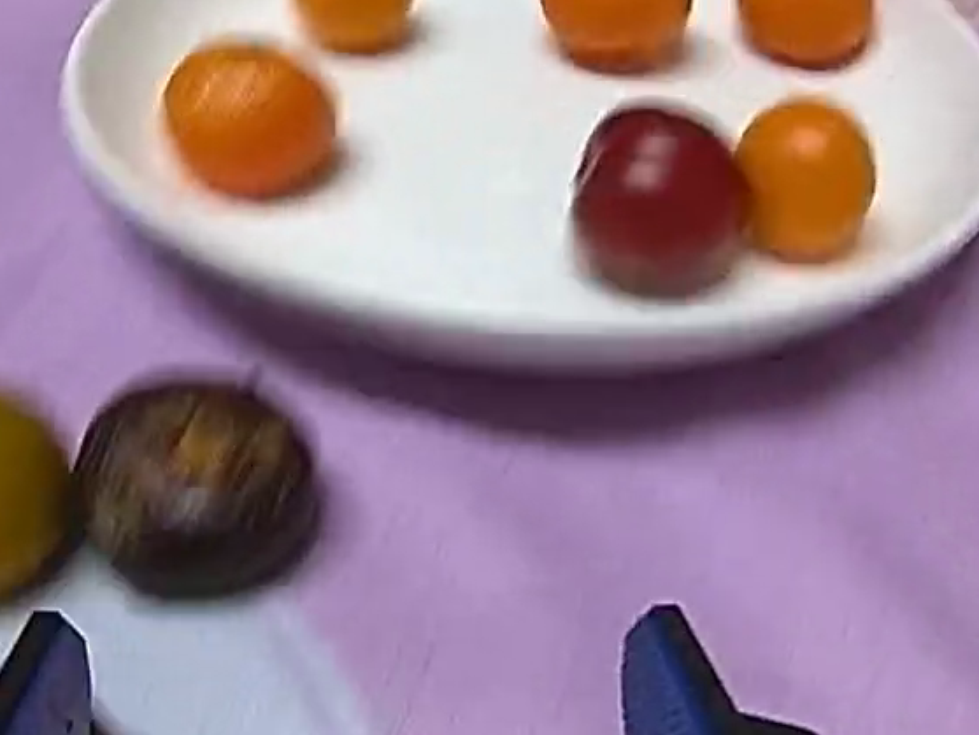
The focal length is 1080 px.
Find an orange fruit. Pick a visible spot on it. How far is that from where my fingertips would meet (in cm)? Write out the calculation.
Where the fingertips would meet: pixel (373, 653), depth ≈ 12.9 cm
Orange fruit: pixel (255, 125), depth ≈ 24.2 cm
Forward = object depth − fingertip depth = 24.2 − 12.9 = 11.3 cm
Right of the fingertips ≈ -2.6 cm
Down from the fingertips ≈ -8.9 cm
Distance = √(forward² + right² + down²) = √(11.3² + (-2.6)² + (-8.9)²) = 14.6 cm
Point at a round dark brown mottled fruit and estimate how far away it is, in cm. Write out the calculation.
Position in the image: (197, 481)
Opposite edges: (82, 507), (314, 468)
Size in pixels = √((314 − 82)² + (507 − 468)²) = 235 px
Physical size ≈ 4.1 cm
Depth = focal length × physical size ÷ size in pixels = 1080 × 4.1 ÷ 235 = 18.8 cm
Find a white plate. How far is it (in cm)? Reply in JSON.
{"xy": [441, 228], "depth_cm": 25.0}
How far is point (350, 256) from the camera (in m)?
0.24
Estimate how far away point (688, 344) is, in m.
0.19
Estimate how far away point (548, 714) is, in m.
0.17
